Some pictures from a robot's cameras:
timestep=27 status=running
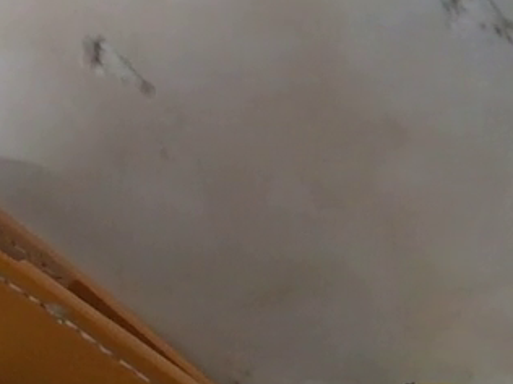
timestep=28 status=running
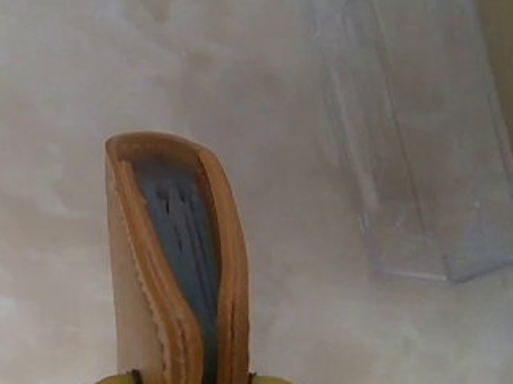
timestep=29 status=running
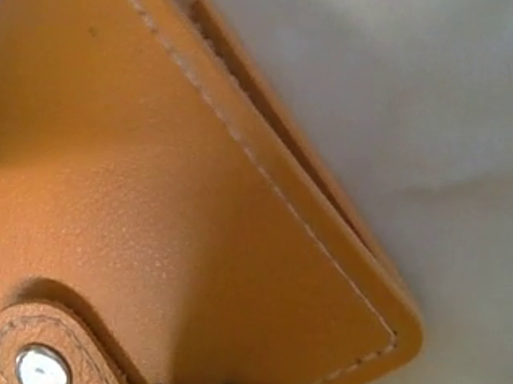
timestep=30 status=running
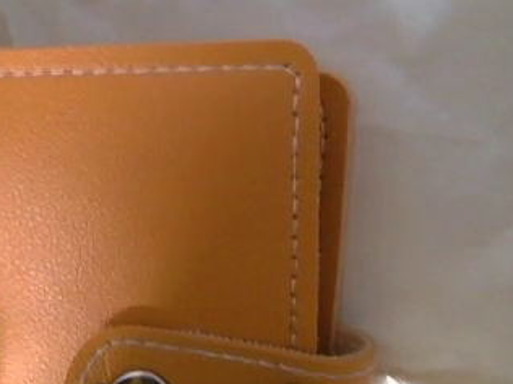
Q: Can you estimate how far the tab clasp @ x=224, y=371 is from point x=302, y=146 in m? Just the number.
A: 0.034
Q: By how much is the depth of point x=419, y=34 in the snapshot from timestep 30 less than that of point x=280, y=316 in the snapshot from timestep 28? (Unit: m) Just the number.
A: 0.107
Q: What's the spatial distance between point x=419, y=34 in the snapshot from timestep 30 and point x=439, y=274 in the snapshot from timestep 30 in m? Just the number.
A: 0.035
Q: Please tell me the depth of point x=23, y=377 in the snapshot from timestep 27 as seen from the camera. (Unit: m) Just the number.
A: 0.083
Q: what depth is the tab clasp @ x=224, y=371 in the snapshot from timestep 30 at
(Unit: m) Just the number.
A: 0.093
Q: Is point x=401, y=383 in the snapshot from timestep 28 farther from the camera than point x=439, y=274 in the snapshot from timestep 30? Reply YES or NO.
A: YES
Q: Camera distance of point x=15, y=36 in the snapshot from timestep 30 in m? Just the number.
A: 0.119
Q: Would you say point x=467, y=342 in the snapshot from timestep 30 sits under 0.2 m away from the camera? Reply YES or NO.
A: YES
